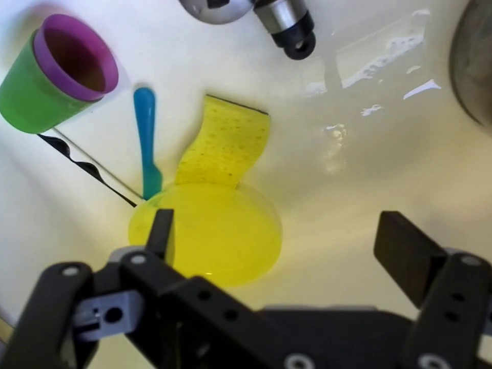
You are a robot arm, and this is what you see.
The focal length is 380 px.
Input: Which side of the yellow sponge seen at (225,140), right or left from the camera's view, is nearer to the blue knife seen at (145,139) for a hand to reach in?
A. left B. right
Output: A
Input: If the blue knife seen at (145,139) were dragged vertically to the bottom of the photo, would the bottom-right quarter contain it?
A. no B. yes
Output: A
